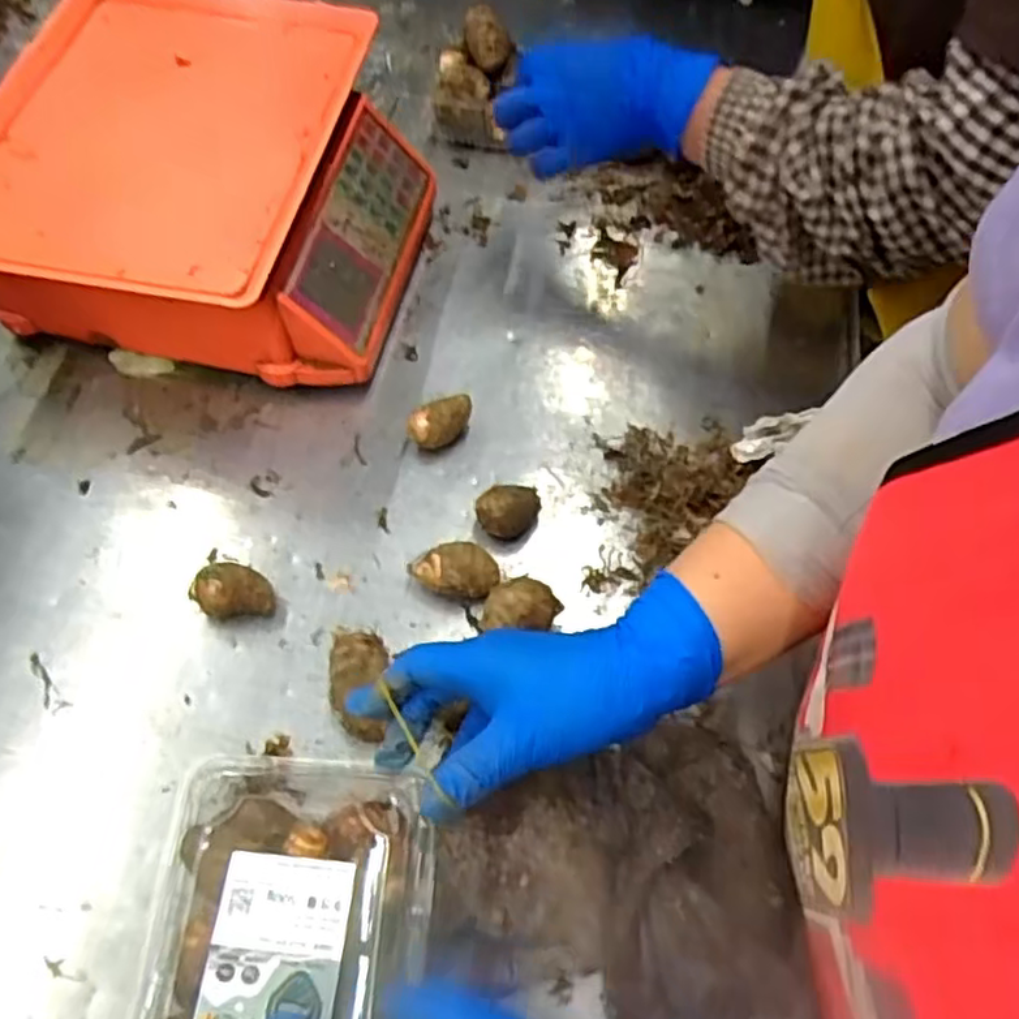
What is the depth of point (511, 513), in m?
0.549
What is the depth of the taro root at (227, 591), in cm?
53.3
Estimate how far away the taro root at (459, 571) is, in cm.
54.4
